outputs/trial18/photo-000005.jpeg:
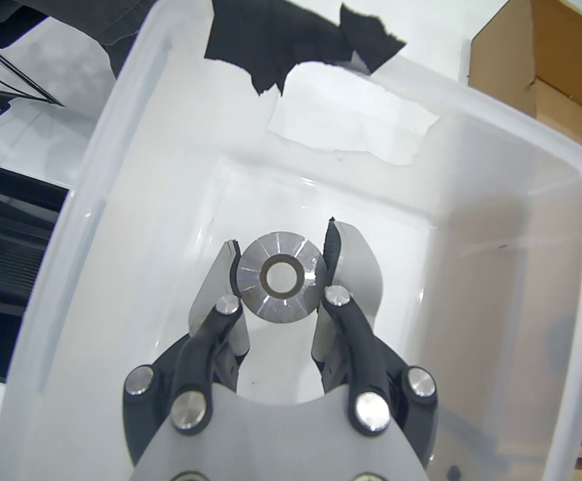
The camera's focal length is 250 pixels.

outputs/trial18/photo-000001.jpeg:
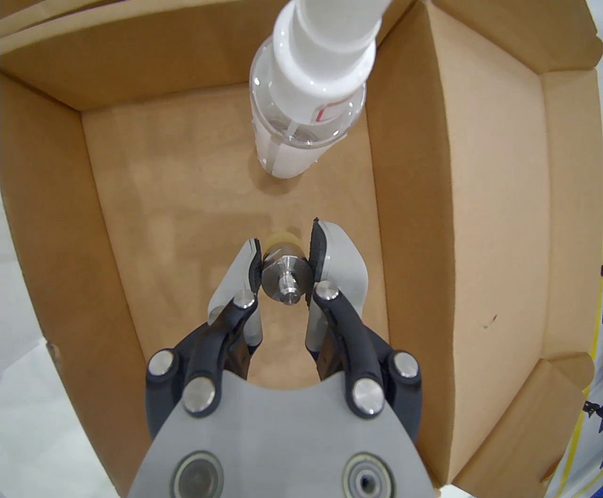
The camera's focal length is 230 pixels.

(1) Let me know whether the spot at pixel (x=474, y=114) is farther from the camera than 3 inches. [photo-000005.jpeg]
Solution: yes
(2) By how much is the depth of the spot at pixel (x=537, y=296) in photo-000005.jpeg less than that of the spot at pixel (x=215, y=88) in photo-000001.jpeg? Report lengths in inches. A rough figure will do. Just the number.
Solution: 2
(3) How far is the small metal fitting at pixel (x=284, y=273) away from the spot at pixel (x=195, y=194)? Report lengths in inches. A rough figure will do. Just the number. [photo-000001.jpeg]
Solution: 4
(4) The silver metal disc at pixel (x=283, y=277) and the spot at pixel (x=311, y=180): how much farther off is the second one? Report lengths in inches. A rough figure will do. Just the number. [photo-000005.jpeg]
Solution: 3
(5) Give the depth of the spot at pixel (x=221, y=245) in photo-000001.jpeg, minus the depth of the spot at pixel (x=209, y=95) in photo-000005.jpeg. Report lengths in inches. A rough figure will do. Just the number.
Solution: 2
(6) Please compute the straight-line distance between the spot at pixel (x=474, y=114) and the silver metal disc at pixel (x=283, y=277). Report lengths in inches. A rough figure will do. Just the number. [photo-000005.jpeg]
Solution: 4
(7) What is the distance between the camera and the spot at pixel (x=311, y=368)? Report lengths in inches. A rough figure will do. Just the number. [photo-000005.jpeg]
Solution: 7
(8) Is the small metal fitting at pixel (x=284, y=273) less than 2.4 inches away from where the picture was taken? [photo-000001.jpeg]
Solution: no
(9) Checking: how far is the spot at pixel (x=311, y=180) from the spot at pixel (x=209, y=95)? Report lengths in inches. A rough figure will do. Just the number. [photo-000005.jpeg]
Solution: 3
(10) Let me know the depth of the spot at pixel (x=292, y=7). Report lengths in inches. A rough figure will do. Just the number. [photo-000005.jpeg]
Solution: 3
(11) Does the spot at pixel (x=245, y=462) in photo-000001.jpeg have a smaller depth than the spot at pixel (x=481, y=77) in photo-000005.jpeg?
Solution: yes
